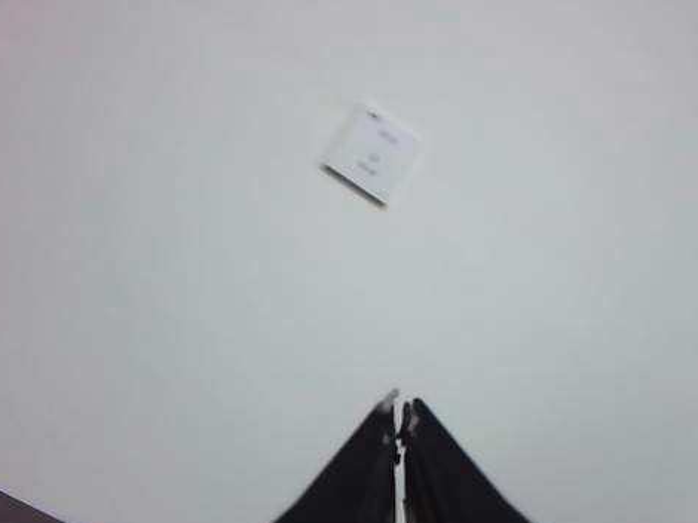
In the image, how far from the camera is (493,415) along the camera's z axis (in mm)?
807

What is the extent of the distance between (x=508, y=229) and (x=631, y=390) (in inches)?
10.07

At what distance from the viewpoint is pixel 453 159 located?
0.804 meters

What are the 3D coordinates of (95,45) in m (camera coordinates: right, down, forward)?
(-0.276, -0.237, 0.765)

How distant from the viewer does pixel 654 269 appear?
2.707 ft

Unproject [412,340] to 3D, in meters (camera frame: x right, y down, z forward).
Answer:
(0.075, 0.095, 0.798)

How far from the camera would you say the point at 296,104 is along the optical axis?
0.787m

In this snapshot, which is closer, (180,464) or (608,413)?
(180,464)

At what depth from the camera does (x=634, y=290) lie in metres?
0.823

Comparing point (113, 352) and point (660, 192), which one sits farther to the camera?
point (660, 192)

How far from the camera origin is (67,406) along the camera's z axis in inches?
29.17

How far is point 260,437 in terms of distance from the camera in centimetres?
77.7

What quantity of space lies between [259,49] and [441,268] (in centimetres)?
33.0

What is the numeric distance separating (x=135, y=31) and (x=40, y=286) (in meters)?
0.295

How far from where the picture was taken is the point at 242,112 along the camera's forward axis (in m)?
0.781

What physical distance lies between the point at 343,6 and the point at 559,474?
0.619m

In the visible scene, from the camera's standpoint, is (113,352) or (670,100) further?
(670,100)

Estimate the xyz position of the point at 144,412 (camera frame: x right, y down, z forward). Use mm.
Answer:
(-221, 164, 756)

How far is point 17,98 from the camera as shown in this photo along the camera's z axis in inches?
29.61

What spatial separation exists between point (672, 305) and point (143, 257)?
63.8 centimetres

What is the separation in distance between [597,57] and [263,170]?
434 millimetres
